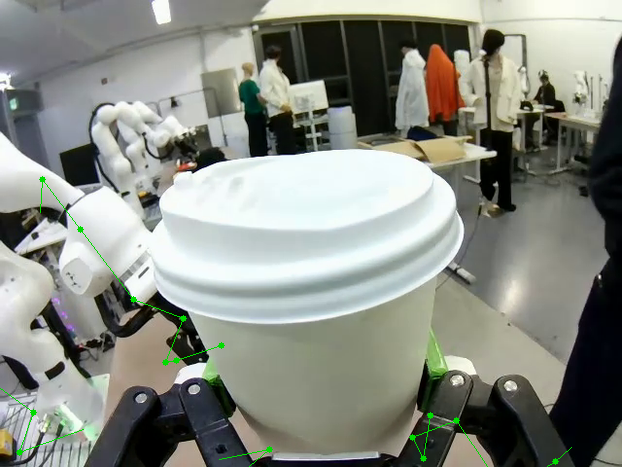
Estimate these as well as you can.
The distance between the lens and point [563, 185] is 357 centimeters.
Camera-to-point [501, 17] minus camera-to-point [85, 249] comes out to 456 centimeters.
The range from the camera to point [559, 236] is 255 centimeters.
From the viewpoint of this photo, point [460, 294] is 209 centimeters away.
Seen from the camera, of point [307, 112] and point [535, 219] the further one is point [307, 112].
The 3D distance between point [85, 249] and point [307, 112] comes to 497 centimeters.
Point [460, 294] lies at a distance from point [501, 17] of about 597 centimeters.
